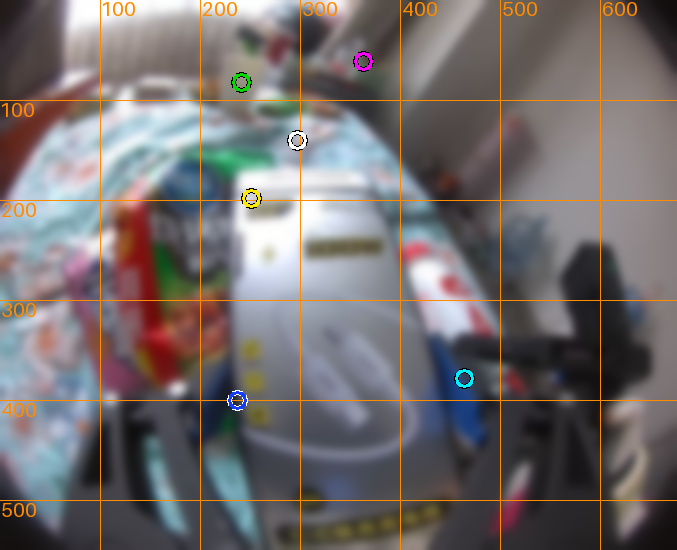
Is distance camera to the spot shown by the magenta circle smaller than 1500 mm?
yes
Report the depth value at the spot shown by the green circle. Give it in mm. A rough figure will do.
The estimated depth of the spot shown by the green circle from the camera is 269 mm.
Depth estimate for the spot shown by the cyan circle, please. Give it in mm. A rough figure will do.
The camera sees the spot shown by the cyan circle at a depth of 78 mm.
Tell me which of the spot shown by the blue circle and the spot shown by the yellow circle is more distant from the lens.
Comparing how far the spot shown by the blue circle and the spot shown by the yellow circle are from the camera, the farther is the spot shown by the yellow circle.
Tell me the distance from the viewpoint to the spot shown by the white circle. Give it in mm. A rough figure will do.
Looking through the camera, the spot shown by the white circle is about 313 mm away.
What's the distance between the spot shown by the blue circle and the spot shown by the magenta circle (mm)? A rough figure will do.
The 3D distance between the spot shown by the blue circle and the spot shown by the magenta circle comes to 1412 mm.
